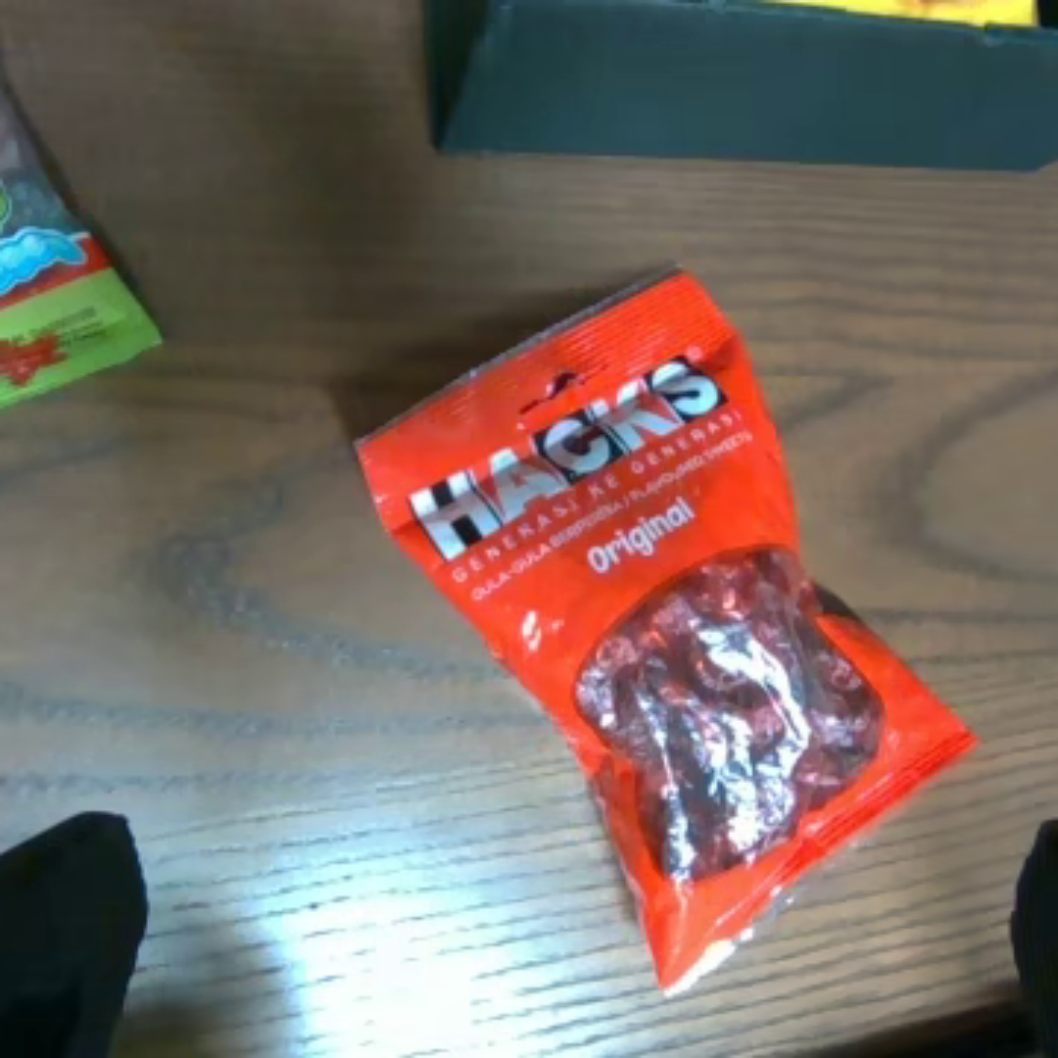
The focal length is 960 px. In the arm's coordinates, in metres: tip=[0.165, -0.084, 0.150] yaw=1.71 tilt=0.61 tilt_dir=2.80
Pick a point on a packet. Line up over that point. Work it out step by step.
Packet: pixel (580, 489)
Spot straight below the gripper: (374, 700)
Error right in the picture: about 0.047 m
Error up in the picture: about 0.055 m
Picture right, in the arm's axes = (cos(yaw), sin(yaw)) = (cos(1.71), sin(1.71)) = (-0.139, 0.990)
Picture up, in the arm's axes = (-sin(yaw), cos(yaw)) = (-0.990, -0.139)
Move = error right * picture right + error up * picture up = 0.047 * (-0.139, 0.990) + 0.055 * (-0.990, -0.139) = (-0.061, 0.039) m
Goal = tip + move = (0.165, -0.084) + (-0.061, 0.039) = (0.104, -0.045) m
Distance to move = sqrt((-0.061)^2 + 0.039^2) = 0.072 m
Lined up before moving (within 0.02 m)? 0.072 >= 0.02, so no
